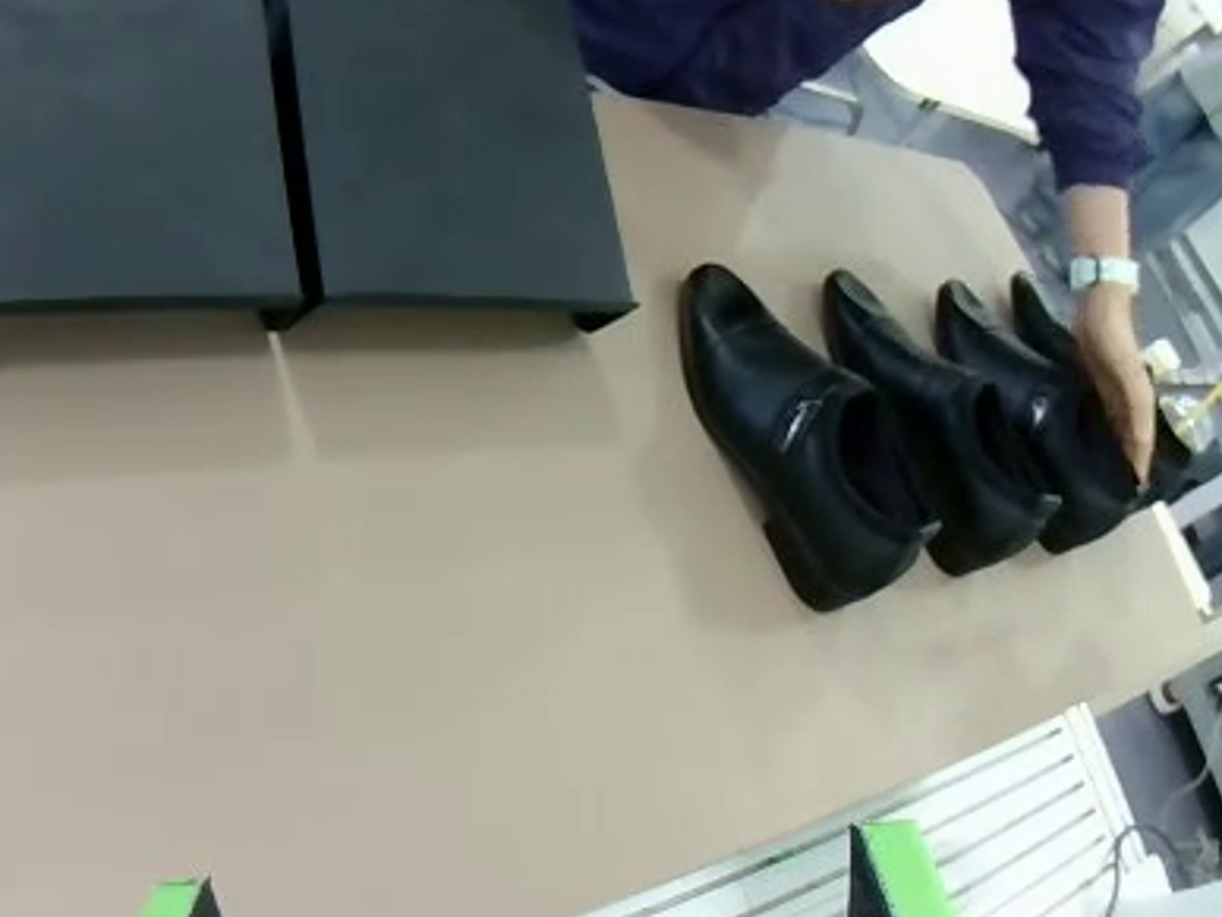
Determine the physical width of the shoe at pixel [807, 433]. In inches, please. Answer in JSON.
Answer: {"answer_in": 4.1}
